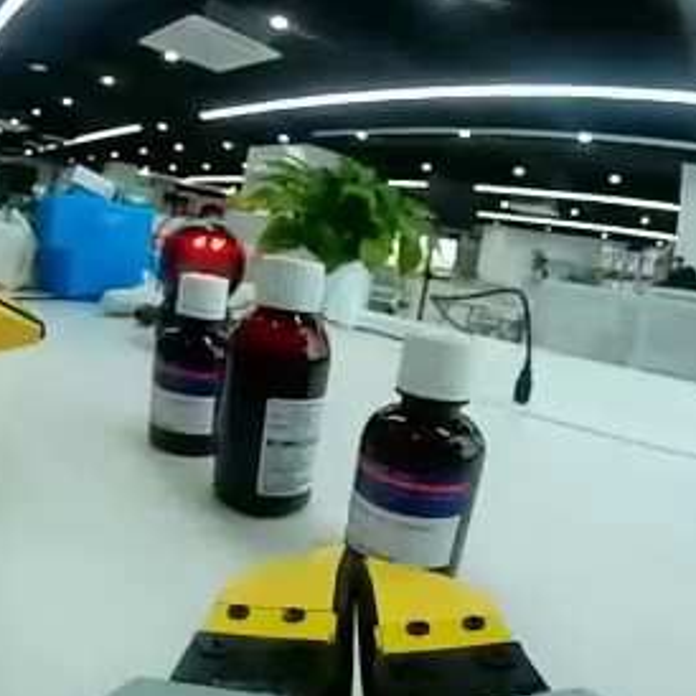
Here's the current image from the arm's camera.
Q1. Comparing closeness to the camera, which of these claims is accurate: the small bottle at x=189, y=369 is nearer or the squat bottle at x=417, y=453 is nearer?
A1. the squat bottle is nearer

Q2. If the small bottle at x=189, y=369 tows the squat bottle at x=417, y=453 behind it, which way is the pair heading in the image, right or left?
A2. left

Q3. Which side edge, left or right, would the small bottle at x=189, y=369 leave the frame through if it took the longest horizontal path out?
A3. right

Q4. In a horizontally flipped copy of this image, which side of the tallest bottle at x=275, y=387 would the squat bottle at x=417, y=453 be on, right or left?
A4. left

